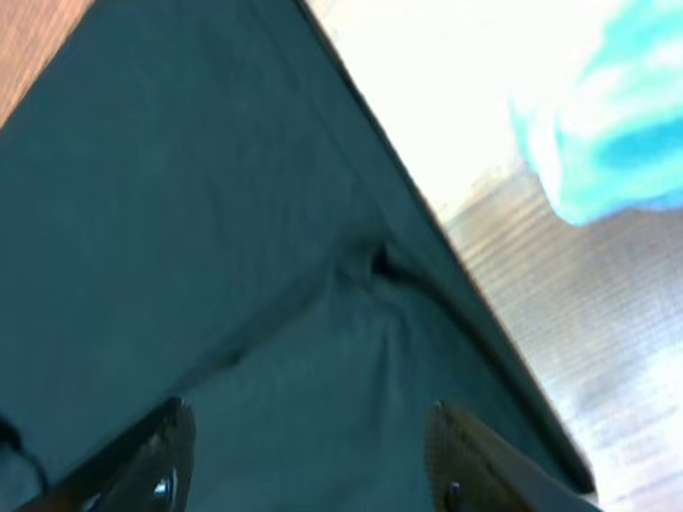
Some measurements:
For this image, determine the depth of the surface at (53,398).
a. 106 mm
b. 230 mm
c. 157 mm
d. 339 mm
d

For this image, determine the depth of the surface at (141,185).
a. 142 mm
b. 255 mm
b

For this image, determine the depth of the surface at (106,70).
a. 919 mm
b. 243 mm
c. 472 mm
b

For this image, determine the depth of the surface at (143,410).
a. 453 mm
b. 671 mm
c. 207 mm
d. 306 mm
d

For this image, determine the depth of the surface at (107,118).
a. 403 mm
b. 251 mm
b

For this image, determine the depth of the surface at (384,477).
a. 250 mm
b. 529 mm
a

